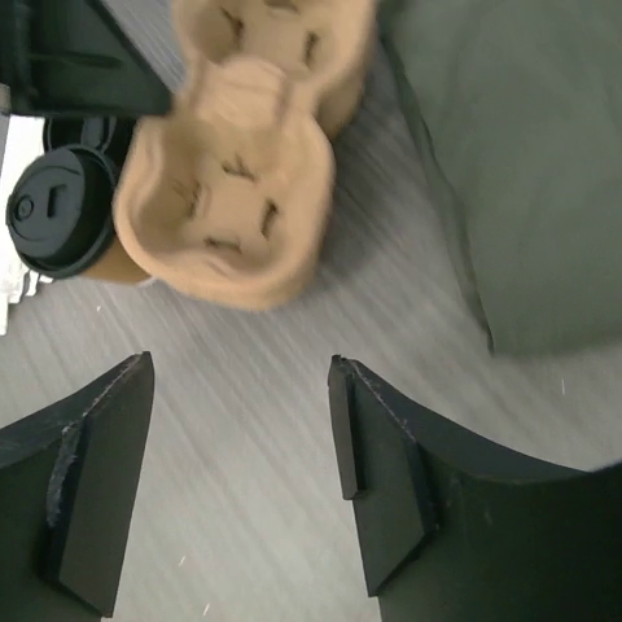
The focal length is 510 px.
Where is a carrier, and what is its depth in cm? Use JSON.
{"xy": [228, 214], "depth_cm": 29.8}
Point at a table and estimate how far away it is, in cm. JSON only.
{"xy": [249, 428], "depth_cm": 34.7}
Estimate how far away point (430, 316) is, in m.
0.309
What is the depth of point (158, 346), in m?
0.390
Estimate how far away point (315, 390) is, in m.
0.332
